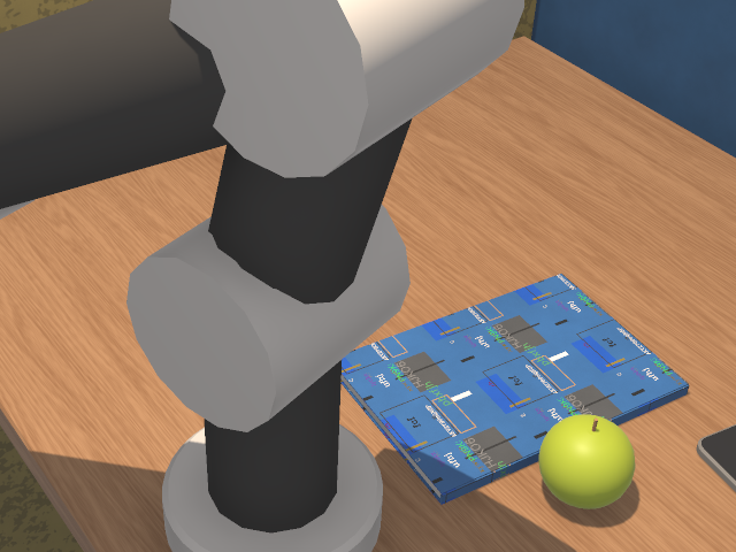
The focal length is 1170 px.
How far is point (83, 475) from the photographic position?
79.6cm

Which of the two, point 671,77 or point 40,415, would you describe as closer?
point 40,415

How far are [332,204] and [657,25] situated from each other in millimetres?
767

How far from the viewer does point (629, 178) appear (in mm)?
1116

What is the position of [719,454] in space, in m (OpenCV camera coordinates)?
(0.246, 0.125, 0.827)

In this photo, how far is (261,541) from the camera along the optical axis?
71.6cm

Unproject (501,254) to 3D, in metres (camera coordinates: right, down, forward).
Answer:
(0.115, -0.018, 1.014)

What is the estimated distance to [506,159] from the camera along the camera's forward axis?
113.5cm

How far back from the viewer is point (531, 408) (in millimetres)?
851

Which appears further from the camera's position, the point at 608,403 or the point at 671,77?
the point at 671,77

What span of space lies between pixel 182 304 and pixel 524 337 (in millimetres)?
375

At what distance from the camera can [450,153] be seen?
113.9 centimetres

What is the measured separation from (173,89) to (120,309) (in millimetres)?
450

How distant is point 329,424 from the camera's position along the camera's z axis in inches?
27.22

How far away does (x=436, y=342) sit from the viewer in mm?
904

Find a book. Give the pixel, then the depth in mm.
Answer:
(503, 382), 872 mm

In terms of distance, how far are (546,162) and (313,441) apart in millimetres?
533
